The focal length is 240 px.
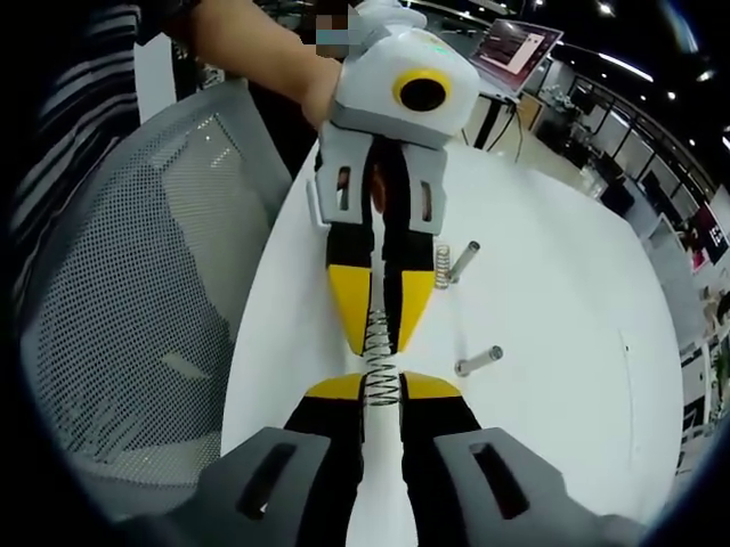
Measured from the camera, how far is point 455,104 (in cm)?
9.6

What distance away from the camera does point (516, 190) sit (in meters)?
0.41

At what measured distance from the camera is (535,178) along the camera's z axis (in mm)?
480

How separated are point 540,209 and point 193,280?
564 mm

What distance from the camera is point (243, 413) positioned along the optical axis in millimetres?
152

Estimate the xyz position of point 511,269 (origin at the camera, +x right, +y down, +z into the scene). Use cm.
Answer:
(18.2, -0.2, 28.4)

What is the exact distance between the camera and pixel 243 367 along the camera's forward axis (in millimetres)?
174

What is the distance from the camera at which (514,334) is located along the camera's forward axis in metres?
0.23

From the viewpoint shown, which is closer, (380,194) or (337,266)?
(337,266)

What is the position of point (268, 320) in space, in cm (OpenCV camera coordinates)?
(-9.6, 4.6, 20.3)

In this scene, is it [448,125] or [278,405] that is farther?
[278,405]

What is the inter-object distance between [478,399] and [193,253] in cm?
29.7

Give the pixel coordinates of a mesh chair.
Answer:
[149, 296]

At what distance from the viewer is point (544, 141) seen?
3.31 metres

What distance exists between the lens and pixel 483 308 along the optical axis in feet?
0.80

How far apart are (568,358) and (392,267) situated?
276mm

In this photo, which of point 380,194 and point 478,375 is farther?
point 478,375

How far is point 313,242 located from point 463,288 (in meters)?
0.17
